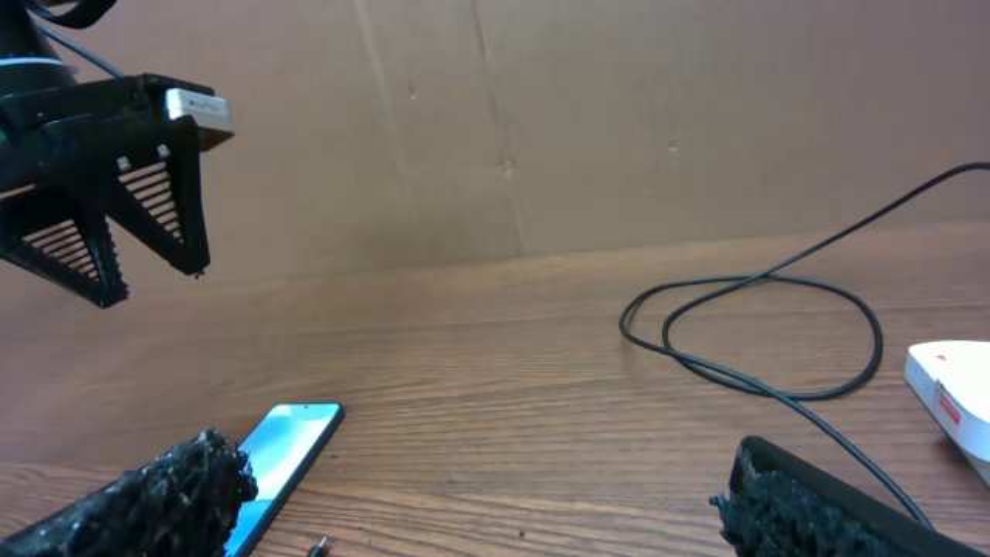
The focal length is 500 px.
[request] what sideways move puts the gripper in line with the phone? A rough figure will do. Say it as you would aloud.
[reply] Left seventeen centimetres.
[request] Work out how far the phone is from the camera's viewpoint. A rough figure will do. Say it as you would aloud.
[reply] Forty centimetres.
